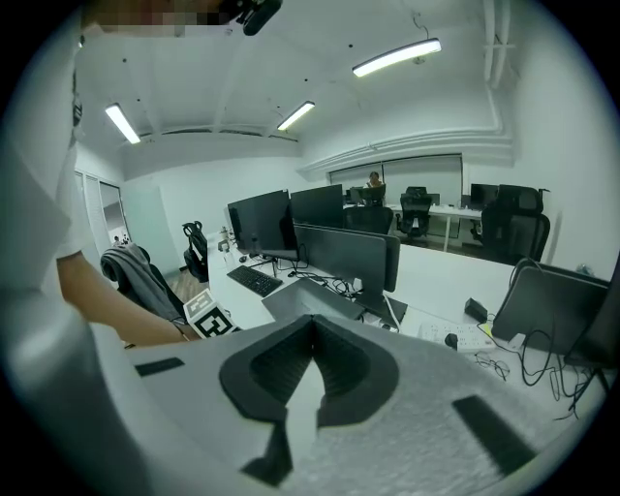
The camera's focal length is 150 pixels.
### camera to the monitors at <339, 246> distance pls
[m] Leave out the unit.
0.64

### Are the camera and the surface at <387, 152> separated by more than 6.3 m? (yes/no)
no

### Work out how much farther the surface at <274, 131> lies from the camera than the surface at <400, 213> does. [m] Leave out the unit.
1.37

### What distance is the surface at <194, 159> from the camera at, in m? Leave out the unit.
2.84

